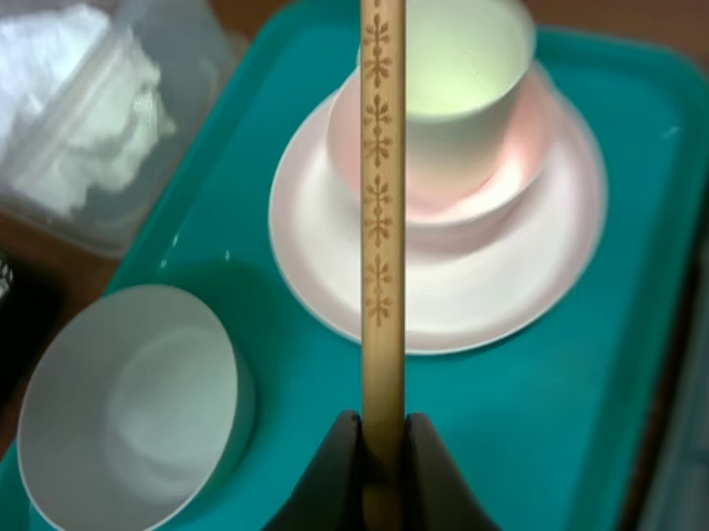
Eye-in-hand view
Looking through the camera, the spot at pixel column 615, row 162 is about 27 centimeters away.
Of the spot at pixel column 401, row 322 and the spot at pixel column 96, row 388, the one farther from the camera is the spot at pixel column 96, row 388.
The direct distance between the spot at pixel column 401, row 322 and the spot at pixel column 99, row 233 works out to 30 centimeters.
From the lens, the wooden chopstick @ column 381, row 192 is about 9 centimeters away.
